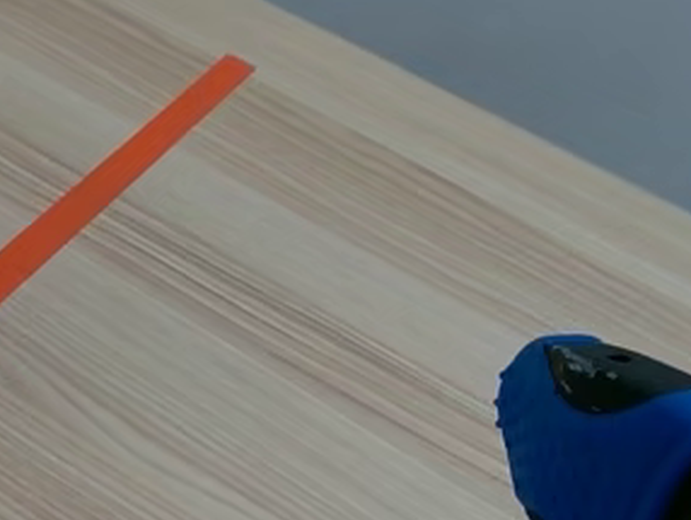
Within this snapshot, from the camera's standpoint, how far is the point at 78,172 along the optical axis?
45.5cm

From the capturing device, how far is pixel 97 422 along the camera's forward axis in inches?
14.47

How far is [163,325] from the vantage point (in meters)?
0.409

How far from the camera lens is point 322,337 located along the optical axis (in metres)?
0.429

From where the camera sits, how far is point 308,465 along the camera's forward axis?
0.384 metres

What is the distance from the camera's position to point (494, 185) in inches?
21.02

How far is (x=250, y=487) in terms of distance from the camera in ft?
1.210

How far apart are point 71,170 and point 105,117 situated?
44 mm

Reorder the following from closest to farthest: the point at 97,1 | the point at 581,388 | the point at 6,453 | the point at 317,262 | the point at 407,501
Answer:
the point at 581,388 → the point at 6,453 → the point at 407,501 → the point at 317,262 → the point at 97,1

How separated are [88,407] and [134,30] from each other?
0.255 metres

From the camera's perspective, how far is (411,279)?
0.470 meters

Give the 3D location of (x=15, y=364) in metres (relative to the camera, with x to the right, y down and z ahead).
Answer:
(-0.135, 0.042, 0.374)

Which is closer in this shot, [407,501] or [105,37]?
[407,501]

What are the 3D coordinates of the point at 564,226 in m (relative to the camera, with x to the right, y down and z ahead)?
(0.114, -0.017, 0.526)

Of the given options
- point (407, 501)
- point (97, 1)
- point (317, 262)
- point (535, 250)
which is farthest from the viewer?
point (97, 1)

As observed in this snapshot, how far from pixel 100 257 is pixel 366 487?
15.7cm

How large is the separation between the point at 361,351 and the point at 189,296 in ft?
0.266

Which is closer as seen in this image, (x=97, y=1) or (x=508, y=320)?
(x=508, y=320)

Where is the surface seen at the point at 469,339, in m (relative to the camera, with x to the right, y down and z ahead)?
(0.057, 0.038, 0.453)

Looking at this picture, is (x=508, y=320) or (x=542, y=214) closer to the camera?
(x=508, y=320)

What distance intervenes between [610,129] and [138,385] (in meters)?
1.049

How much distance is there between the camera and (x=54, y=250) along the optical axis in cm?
41.9
